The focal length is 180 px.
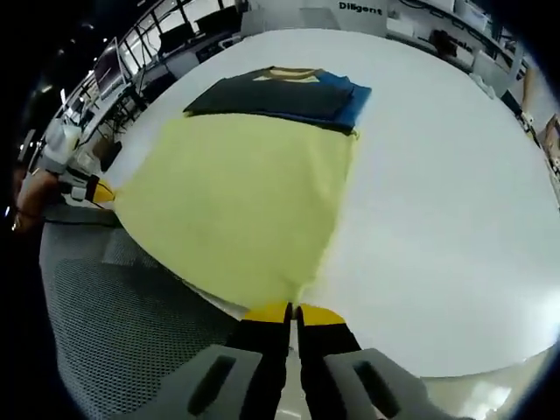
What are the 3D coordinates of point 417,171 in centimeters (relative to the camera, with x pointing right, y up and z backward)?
(15.6, 5.5, -17.8)

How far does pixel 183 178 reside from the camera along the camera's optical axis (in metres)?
0.211

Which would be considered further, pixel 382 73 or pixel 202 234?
pixel 382 73

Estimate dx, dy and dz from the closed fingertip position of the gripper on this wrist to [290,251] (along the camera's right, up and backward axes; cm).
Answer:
(-1.0, 2.7, -2.5)

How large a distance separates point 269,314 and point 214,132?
26.1cm

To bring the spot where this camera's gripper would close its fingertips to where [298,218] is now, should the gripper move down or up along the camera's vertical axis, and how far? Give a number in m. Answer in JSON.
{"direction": "up", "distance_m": 0.055}

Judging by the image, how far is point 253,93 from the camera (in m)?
0.277

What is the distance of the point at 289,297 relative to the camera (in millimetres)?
135

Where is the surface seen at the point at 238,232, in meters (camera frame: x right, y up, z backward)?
(-0.046, -0.014, -0.165)

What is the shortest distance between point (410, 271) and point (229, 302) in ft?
0.552

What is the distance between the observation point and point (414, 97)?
0.787ft

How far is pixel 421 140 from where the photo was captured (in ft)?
0.642

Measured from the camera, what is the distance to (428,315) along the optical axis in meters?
0.119

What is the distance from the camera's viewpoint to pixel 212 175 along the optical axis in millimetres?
204

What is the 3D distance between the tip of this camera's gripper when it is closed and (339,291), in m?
0.037

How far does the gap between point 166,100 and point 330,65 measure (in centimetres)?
48.0

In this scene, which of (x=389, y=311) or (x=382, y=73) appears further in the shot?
(x=382, y=73)

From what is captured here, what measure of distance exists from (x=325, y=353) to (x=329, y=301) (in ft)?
0.290

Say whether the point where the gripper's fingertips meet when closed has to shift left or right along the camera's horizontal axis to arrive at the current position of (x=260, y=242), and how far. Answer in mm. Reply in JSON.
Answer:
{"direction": "left", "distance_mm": 36}

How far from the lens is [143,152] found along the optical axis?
0.284 meters

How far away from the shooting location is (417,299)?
0.128m

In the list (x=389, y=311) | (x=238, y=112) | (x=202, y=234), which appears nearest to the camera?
(x=389, y=311)

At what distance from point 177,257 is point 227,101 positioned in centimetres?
27.8

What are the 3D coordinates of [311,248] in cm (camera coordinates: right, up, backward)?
(2.0, -2.6, -15.3)

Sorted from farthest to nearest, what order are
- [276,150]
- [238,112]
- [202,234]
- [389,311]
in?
1. [238,112]
2. [276,150]
3. [202,234]
4. [389,311]

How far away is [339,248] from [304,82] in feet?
0.984

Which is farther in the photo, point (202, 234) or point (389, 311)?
point (202, 234)
